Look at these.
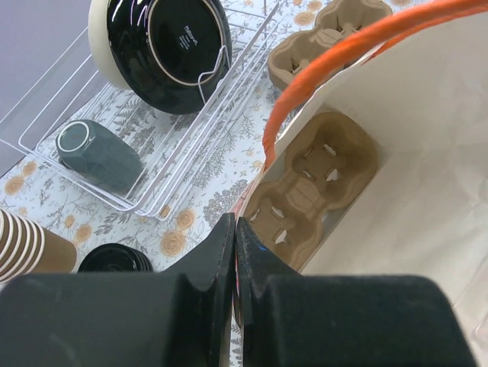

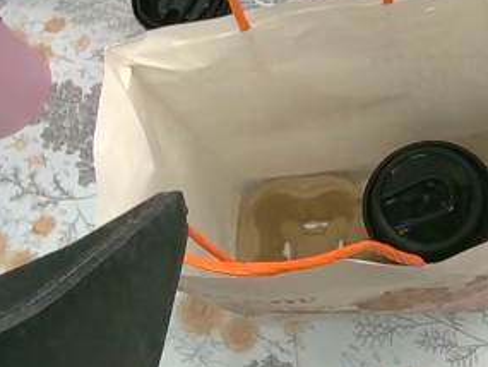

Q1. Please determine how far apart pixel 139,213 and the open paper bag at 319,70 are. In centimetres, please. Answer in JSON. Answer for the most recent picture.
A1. {"value_cm": 26.6}

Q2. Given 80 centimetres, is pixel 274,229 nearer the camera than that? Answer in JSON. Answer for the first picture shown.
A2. {"value": true}

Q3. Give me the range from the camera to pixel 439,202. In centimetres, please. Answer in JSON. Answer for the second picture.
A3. {"value_cm": 41.7}

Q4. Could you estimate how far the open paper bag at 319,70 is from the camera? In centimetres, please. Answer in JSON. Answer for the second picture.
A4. {"value_cm": 38.1}

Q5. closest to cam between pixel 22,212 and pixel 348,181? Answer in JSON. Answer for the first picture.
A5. {"value": "pixel 348,181"}

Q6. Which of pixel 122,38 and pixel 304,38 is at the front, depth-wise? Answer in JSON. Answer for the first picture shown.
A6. {"value": "pixel 122,38"}

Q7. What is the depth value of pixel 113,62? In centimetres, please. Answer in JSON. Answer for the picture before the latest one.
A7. {"value_cm": 41.9}

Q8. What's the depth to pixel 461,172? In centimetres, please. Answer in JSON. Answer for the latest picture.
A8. {"value_cm": 42.0}

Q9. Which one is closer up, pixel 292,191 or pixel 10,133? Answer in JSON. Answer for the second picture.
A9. {"value": "pixel 292,191"}

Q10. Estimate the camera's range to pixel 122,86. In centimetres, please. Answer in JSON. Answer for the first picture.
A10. {"value_cm": 45.9}

